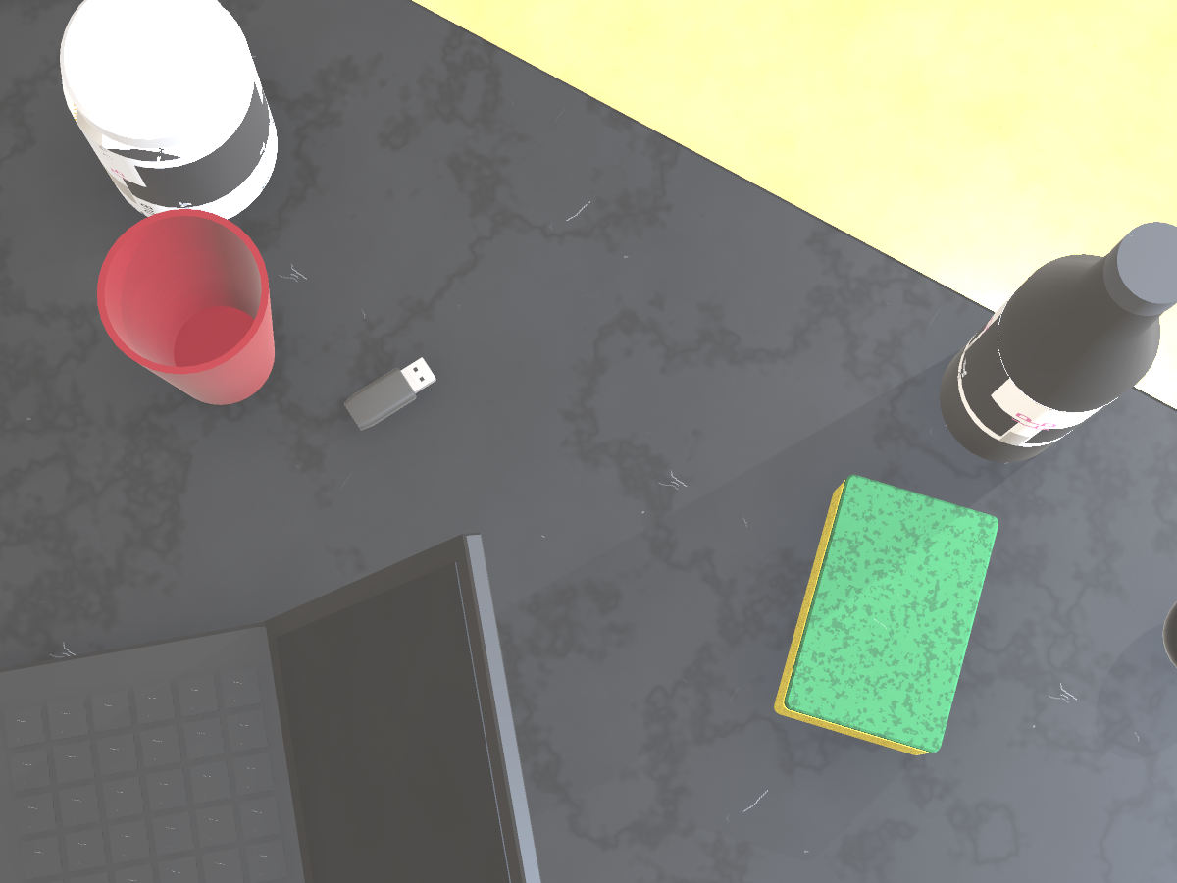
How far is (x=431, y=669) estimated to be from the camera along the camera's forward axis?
770mm

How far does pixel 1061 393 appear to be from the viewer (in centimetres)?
79.7

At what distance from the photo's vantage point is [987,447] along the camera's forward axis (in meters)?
0.913

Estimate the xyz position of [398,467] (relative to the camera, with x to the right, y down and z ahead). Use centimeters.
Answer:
(-8.7, 1.2, 92.2)

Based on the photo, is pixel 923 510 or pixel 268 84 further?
pixel 268 84

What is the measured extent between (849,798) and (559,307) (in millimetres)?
260

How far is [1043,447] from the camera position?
905mm

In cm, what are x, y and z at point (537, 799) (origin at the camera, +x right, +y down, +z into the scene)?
(-2.3, 15.9, 89.6)

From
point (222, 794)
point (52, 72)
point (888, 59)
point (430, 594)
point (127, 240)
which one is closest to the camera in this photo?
point (430, 594)

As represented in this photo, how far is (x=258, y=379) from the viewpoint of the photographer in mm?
905

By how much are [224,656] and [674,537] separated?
20.9cm

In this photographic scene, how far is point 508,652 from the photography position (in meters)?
0.908

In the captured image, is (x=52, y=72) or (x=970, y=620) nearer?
(x=970, y=620)

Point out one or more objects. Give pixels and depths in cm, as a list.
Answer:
- plug (388, 393): 91.9 cm
- bottle (1061, 347): 77.7 cm

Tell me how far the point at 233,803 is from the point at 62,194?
294mm

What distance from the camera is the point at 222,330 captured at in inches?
36.51

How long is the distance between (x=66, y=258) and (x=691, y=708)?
355mm

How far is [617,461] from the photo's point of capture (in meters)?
0.926
